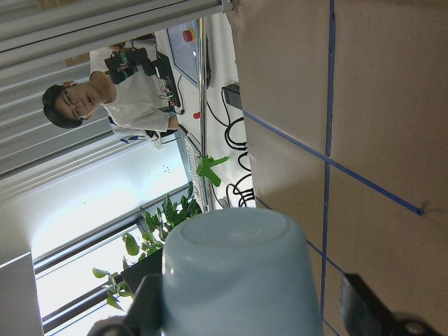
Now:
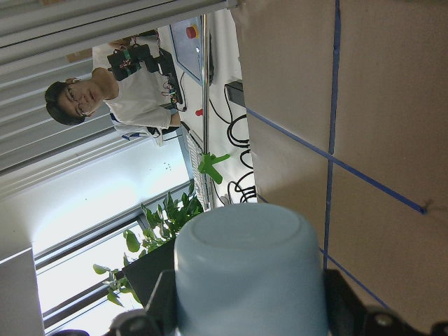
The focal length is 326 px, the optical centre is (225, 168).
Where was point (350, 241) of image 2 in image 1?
[348, 242]
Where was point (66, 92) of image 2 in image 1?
[63, 96]
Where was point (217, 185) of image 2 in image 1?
[215, 188]
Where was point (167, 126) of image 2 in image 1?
[165, 129]
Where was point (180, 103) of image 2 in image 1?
[178, 106]
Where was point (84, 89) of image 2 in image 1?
[81, 92]
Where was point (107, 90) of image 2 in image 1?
[104, 94]
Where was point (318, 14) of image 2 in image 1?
[313, 17]
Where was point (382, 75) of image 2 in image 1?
[377, 78]
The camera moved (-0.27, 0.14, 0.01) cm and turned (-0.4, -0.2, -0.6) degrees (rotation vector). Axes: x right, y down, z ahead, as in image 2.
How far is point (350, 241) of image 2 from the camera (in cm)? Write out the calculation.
Match in image 1: (348, 242)
Lens distortion: small
Corrected for the turn = (348, 242) rotated by (0.4, 0.2, 0.6) degrees = (348, 241)
Shift in x = 348 - 350 = -2 px, too small to triangulate
Estimated depth: about 56.4 cm
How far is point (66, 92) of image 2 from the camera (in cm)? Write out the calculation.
Match in image 1: (63, 96)
Lens distortion: small
Corrected for the turn = (63, 96) rotated by (0.4, 0.2, 0.6) degrees = (65, 92)
Shift in x = 65 - 66 = -1 px, too small to triangulate
Estimated depth: about 131.3 cm
